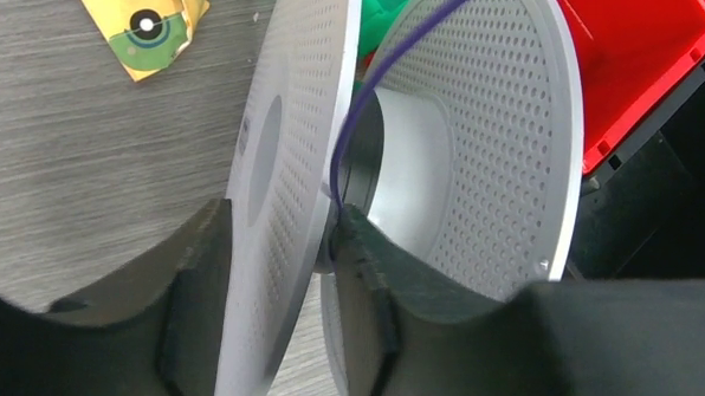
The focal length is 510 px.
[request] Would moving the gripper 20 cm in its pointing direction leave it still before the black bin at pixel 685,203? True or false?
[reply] False
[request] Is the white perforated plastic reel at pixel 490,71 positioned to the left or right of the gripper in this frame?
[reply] Looks like right.
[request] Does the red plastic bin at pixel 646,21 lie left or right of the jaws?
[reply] The red plastic bin at pixel 646,21? right.
